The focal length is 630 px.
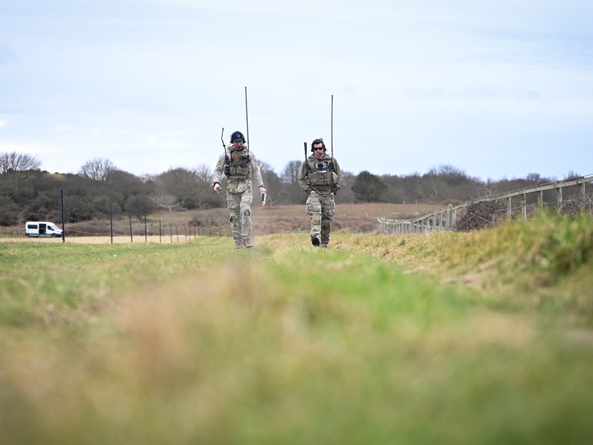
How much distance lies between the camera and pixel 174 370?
274cm

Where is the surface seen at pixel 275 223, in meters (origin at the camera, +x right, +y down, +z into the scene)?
(-1.91, 0.07, 57.93)

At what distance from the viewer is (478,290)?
5473 millimetres

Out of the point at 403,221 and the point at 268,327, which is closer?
the point at 268,327

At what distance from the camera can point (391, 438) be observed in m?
2.13

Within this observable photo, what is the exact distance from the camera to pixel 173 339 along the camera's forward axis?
9.52 feet

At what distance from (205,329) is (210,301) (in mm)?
446

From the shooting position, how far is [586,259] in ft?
17.3

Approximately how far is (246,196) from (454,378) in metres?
13.0

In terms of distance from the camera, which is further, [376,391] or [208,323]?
[208,323]

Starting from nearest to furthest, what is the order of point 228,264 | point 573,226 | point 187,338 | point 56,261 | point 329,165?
point 187,338 < point 573,226 < point 228,264 < point 56,261 < point 329,165

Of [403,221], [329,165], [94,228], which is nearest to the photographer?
[329,165]

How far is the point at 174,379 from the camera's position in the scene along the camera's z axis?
270 centimetres

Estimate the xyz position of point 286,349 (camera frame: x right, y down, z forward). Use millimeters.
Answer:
(-43, 552, 2726)

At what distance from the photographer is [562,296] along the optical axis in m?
4.69

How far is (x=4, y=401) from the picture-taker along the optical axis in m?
2.94

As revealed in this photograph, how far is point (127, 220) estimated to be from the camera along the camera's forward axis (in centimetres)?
7109

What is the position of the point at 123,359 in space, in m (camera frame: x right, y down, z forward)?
(-0.82, 0.65, 2.98)

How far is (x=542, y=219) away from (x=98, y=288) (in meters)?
4.77

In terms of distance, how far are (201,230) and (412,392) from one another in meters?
57.5

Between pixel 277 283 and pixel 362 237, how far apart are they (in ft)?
51.1

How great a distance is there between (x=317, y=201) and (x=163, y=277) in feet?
27.2

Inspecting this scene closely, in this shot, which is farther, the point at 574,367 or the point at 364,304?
the point at 364,304
